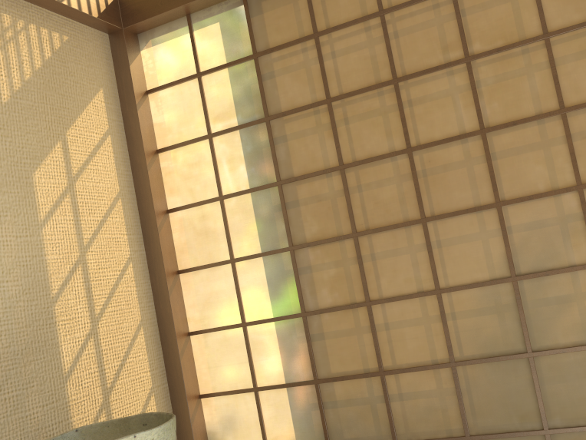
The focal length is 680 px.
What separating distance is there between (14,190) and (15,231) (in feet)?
0.43

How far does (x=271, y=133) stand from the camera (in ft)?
8.46

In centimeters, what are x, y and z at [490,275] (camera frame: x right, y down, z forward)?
(66, 18, 225)

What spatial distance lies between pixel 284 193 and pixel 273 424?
872 millimetres

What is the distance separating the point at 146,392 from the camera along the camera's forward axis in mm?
2520

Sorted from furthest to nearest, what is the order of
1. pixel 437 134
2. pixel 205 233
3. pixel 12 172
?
pixel 205 233 → pixel 437 134 → pixel 12 172

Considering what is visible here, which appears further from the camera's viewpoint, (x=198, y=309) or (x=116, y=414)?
(x=198, y=309)

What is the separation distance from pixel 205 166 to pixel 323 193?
514mm

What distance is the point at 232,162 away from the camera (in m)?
2.65

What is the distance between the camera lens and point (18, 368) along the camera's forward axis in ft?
6.62

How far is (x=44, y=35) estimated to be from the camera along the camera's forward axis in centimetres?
243

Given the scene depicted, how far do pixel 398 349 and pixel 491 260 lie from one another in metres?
0.45

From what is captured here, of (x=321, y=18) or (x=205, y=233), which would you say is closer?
(x=321, y=18)

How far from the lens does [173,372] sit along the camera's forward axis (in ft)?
8.66

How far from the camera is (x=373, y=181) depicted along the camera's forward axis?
7.94 feet

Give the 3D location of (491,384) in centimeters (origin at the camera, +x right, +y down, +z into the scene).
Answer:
(66, 55, 225)

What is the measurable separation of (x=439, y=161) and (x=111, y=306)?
1.27 metres

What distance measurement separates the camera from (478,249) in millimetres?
2269

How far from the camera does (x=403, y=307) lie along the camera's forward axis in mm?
2371

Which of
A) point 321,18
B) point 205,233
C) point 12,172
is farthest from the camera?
point 205,233

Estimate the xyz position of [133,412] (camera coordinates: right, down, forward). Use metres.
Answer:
(-0.57, 0.69, 2.43)

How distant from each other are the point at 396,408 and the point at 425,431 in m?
0.12
